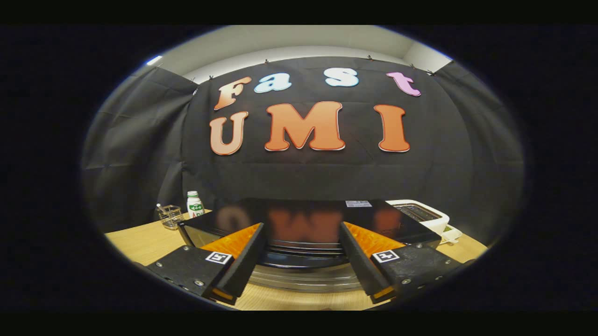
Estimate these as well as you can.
How far does the camera sit from the oven near (303, 224)? I need it in centimeters.
20.2cm

camera to the spot at (409, 119) distance pls
I need it in centimeters.
59.6cm

farther from camera: the spot at (417, 106) than the spot at (225, 266)? Return a boolean.
true

Estimate the distance from the camera to the spot at (259, 110). I need it in centimeters.
75.4cm

What's the spatial distance between the spot at (225, 266) and the oven near (303, 224)? I need it in centimeters.
15.2cm

